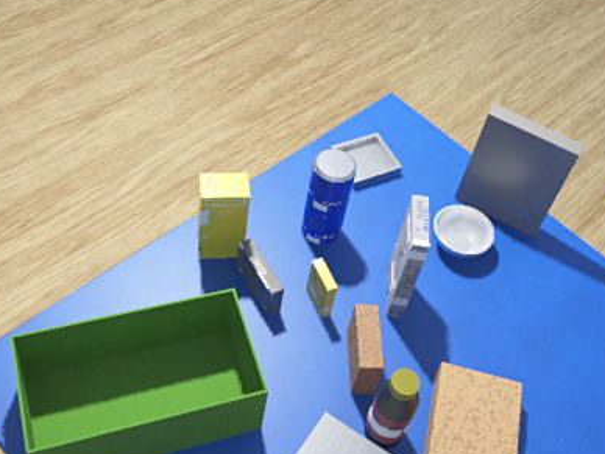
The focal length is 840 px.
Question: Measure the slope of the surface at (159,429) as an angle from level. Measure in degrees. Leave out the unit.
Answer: 90

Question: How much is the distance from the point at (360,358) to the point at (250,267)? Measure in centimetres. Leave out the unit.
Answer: 18.2

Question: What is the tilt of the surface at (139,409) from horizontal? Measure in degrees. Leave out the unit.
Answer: 0

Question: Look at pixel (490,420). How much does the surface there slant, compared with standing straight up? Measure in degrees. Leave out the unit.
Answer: 90

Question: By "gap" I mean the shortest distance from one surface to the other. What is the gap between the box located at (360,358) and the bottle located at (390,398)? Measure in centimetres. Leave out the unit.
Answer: 2.2

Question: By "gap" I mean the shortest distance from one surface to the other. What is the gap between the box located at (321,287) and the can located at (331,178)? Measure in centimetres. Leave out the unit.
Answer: 6.3

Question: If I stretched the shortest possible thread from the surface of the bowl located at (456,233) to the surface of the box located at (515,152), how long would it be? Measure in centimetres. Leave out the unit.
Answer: 3.1

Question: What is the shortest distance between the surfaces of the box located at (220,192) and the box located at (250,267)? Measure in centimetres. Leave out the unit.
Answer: 0.8

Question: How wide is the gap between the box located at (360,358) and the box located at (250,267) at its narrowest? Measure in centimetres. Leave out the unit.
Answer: 8.4

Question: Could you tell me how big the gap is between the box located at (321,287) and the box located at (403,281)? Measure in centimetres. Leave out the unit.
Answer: 7.0

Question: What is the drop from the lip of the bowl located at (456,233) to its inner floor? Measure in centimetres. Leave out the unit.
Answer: 3.1

